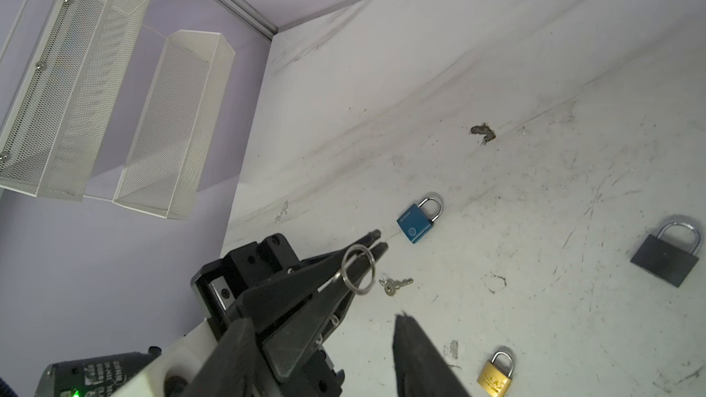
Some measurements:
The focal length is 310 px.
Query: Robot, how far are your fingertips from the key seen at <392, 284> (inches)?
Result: 14.4 inches
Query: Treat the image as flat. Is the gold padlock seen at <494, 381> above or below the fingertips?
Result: below
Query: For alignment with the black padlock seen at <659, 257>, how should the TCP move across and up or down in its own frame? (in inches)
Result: 11.6 inches to the right; 4.2 inches down
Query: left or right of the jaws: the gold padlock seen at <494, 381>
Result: right
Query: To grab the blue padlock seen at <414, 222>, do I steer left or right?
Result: right
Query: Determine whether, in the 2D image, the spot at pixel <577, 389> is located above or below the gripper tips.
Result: below
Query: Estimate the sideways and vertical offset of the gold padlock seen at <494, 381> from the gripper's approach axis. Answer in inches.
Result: 7.1 inches to the right; 9.8 inches down
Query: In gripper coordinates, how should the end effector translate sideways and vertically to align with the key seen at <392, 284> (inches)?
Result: 4.0 inches to the right; 9.9 inches down
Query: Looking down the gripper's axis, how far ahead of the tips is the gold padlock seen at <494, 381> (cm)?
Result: 12.4 centimeters
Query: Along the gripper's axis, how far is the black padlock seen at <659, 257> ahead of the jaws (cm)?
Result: 13.8 centimeters
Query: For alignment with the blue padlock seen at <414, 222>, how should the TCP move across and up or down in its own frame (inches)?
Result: 5.1 inches to the right; 6.9 inches down
